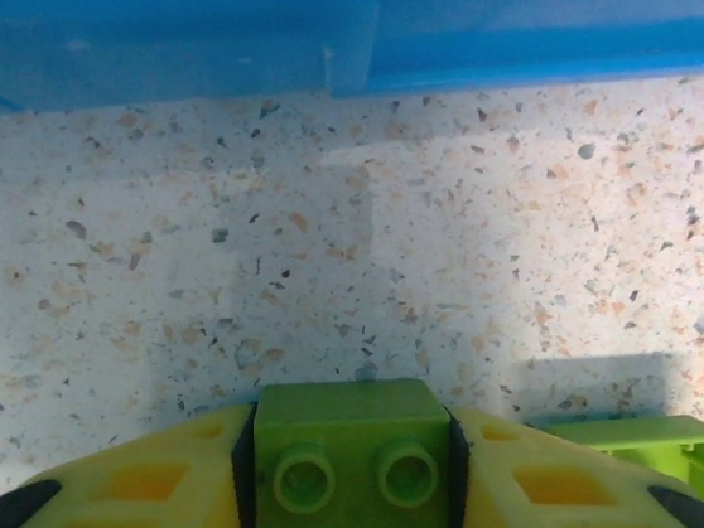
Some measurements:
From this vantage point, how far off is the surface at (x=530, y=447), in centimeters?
It's 7.2 cm away.
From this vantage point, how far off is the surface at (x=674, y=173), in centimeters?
It's 10.1 cm away.
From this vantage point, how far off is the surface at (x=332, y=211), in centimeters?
It's 9.4 cm away.
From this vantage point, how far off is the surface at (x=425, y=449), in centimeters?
It's 7.9 cm away.
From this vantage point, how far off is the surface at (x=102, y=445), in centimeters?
It's 9.2 cm away.
